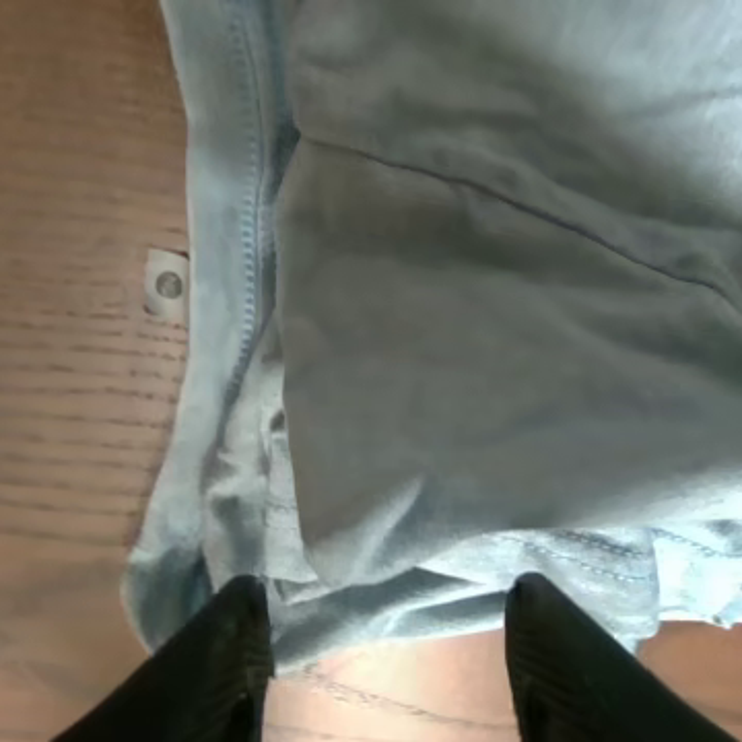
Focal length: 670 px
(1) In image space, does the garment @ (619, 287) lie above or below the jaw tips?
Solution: The garment @ (619, 287) appears above the jaw tips in the photo.
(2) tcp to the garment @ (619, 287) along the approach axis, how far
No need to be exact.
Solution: 0.08 m along the approach axis.
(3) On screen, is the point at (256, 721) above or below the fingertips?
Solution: The point at (256, 721) appears below the fingertips in the photo.
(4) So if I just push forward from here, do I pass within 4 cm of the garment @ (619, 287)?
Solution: no
